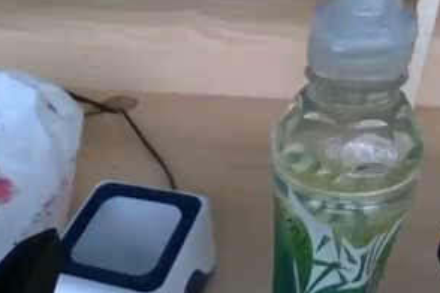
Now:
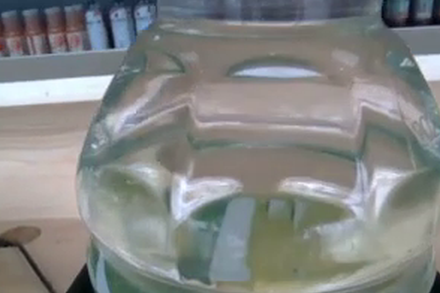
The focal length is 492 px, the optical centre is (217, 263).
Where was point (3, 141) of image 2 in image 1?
[112, 15]
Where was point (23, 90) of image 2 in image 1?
out of view
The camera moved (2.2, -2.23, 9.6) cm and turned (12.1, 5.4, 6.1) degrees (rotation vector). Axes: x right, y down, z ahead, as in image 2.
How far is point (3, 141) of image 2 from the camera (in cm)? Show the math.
Match in image 1: (112, 15)
Lens distortion: small
Without the rotation = (112, 15) rotated by (-12.1, -5.4, -6.1) degrees = (53, 144)
Disparity in x = 53 - 3 = 50 px
Pixels from centre = 53 - 217 = -164 px
Depth = (focal length * move right - pixels from centre * move ahead) / disparity = (492 * 2.2 - (-164) * 9.6) / 50 = (1082.4 - (-1574.4)) / 50 = 2656.8 / 50 = 53.1 cm
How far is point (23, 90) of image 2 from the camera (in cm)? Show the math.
Match in image 1: out of view, so can't triangulate
Depth by eye: about 39.2 cm
